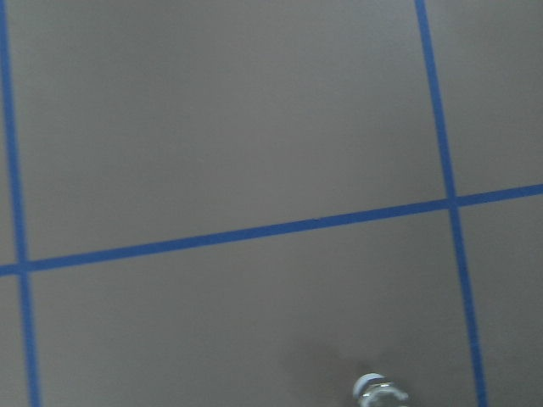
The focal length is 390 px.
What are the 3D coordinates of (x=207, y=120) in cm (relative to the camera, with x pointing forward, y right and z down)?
(37.2, -6.1, -8.0)

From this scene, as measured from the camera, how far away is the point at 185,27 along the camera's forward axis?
1.230ft

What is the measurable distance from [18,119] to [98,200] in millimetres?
105

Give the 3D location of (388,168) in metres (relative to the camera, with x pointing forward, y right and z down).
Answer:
(0.380, 0.112, -0.036)

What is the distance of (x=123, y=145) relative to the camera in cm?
36.6

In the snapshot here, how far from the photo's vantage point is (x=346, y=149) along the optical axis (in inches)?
14.89

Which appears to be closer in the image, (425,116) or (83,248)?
(83,248)

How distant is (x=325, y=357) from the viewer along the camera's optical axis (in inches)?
14.49

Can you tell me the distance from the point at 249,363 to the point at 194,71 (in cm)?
27.8

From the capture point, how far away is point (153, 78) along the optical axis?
1.216 feet

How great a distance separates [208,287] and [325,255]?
11.3cm

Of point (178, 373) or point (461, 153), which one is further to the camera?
point (461, 153)

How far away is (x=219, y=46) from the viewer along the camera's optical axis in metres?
0.376

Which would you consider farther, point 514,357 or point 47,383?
point 514,357

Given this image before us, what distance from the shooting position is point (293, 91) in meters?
0.378

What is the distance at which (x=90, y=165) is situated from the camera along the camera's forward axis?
363 mm

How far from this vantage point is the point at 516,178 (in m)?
0.387

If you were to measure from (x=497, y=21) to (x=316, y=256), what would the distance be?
0.298m

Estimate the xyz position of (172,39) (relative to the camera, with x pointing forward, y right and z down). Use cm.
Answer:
(37.3, -9.4, -15.7)

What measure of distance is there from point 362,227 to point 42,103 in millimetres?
320

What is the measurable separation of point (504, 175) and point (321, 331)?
0.770 feet
